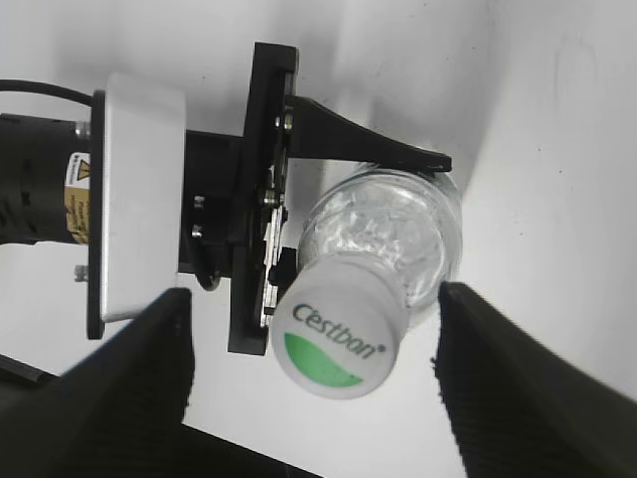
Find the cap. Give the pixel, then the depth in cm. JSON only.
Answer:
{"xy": [341, 338], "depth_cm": 11.7}

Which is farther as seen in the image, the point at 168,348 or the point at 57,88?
the point at 57,88

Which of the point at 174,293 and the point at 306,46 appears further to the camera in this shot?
the point at 306,46

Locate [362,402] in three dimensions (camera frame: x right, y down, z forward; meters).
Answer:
(0.029, 0.106, 0.328)

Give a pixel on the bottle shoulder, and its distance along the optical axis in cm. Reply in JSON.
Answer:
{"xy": [384, 228], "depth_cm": 16.6}

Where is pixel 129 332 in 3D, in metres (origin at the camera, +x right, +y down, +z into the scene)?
(-0.036, 0.018, 0.095)

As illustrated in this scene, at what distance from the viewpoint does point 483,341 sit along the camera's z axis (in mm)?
92

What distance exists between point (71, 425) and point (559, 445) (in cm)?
6.5

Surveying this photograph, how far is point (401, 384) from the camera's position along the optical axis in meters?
0.316

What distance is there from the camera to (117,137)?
5.40 inches

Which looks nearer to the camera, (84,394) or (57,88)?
(84,394)

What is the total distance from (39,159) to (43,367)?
0.255 meters

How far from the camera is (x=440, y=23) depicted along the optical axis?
0.250m

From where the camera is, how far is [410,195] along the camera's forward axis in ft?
0.588

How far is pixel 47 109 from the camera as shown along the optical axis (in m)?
0.324

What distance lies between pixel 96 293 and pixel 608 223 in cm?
24.2

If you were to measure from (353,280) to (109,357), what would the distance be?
56 millimetres

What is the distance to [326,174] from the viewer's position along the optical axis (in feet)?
0.951

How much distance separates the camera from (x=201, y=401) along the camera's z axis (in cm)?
36.3
